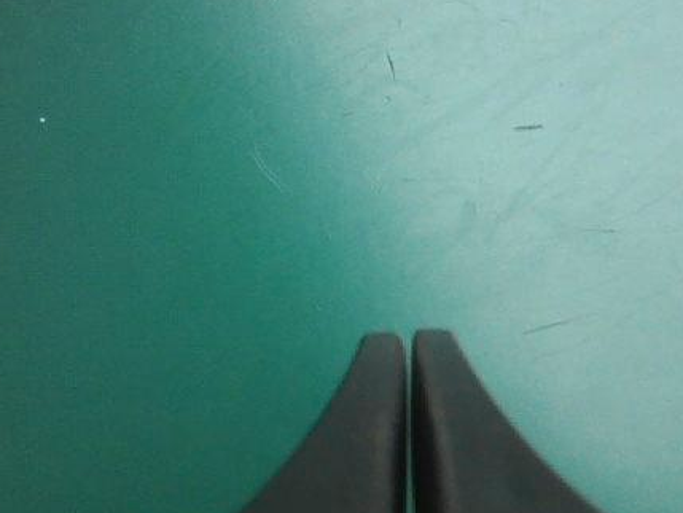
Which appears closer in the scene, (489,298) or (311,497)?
(311,497)

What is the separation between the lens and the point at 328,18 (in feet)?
0.88

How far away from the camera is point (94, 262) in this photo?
0.26m

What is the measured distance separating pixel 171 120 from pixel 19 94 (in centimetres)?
5.6

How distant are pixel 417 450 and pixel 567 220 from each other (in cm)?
15.2

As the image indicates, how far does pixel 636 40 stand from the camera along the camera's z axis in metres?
0.24

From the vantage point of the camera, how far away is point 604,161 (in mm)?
239

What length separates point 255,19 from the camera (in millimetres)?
272

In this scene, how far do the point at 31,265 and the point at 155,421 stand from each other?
2.65 inches

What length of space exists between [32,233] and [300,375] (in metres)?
0.10

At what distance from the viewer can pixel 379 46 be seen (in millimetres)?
261

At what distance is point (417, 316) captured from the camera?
0.791ft

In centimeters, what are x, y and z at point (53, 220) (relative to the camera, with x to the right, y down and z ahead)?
(-9.5, -1.2, 27.0)

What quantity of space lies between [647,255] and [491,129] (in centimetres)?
6.2

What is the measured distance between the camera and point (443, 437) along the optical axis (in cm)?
8.8

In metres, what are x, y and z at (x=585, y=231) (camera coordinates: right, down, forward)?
(0.074, -0.007, 0.236)

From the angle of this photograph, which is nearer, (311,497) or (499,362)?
(311,497)

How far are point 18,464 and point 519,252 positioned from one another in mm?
165

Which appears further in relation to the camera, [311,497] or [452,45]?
[452,45]

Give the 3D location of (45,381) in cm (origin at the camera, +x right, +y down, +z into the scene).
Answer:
(-9.1, 3.8, 25.9)

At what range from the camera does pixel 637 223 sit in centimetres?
23.4
